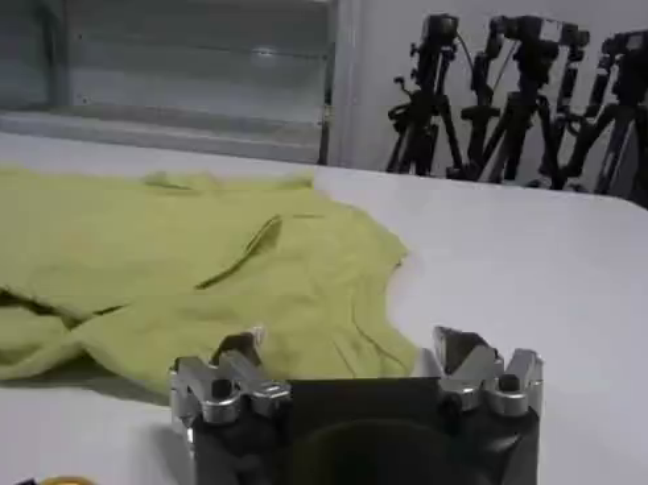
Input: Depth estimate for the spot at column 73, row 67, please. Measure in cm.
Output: 141.7
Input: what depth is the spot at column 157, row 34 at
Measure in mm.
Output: 1370
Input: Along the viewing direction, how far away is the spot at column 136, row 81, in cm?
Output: 141.1
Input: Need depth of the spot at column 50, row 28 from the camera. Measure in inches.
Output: 51.7
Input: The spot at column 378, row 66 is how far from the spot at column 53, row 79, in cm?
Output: 104.2
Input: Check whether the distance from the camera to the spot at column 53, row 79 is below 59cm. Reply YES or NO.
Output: NO
